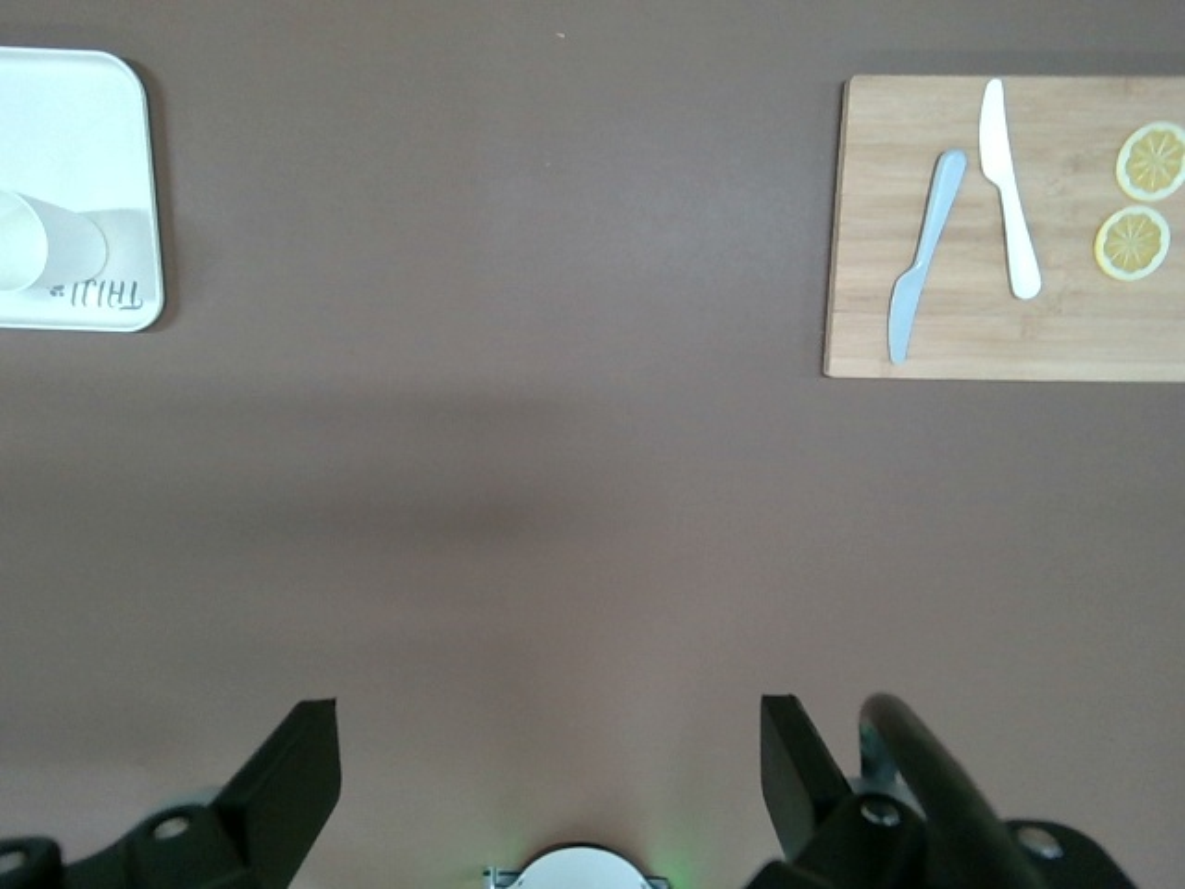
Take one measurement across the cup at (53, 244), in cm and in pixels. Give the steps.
Actual span ≈ 5.8 cm
Edge pixels: (53, 206), (53, 284)
Span in the image = 284 - 206 = 78 px
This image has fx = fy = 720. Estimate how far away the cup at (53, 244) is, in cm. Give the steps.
Distance from the camera = focal length * actual span / span in the image = 720 * 5.8 / 78 = 53.5 cm
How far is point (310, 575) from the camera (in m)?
0.66
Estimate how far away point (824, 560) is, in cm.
65.6
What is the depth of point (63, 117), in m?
0.58
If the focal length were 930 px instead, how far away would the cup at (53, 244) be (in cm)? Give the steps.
Distance from the camera = focal length * actual span / span in the image = 930 * 5.8 / 78 = 69.2 cm
